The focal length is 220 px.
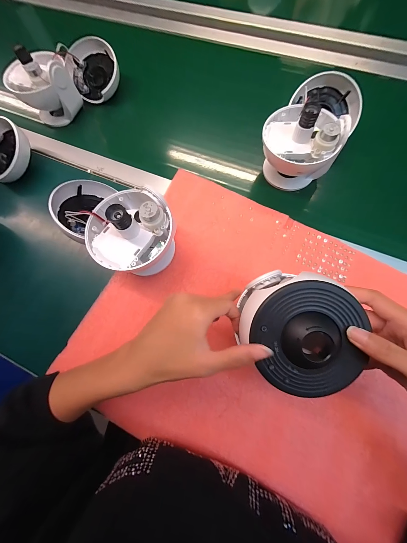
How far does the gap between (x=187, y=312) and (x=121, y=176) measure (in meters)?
0.37

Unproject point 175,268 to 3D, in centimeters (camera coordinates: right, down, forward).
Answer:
(-4.6, -0.5, 35.0)

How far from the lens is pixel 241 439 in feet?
0.91

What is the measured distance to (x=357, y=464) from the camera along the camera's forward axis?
0.867 ft

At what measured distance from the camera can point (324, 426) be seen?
27.5 centimetres

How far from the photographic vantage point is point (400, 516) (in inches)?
9.64

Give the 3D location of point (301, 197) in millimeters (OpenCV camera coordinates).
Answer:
(190, -142, 416)

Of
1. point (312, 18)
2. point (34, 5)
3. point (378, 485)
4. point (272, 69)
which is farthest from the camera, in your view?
point (312, 18)

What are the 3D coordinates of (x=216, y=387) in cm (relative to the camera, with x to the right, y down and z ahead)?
(1.7, 16.0, 29.6)

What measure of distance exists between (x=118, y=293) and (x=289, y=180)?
14.26 inches

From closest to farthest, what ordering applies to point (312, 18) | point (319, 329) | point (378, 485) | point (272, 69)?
point (319, 329)
point (378, 485)
point (272, 69)
point (312, 18)

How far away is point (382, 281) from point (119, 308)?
40.2cm

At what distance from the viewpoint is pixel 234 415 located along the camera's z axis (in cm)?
28.6

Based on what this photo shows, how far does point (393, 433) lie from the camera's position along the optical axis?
10.54 inches

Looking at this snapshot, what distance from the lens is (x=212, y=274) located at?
1.122 ft

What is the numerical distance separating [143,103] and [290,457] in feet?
2.41

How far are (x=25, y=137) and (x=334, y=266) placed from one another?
0.59m

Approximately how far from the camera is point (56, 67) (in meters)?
0.39

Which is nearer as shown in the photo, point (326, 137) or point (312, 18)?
point (326, 137)

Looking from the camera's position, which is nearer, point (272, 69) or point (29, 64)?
point (29, 64)

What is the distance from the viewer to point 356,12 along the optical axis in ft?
3.43

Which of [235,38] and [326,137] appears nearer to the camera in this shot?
[326,137]

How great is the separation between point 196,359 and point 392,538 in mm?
316
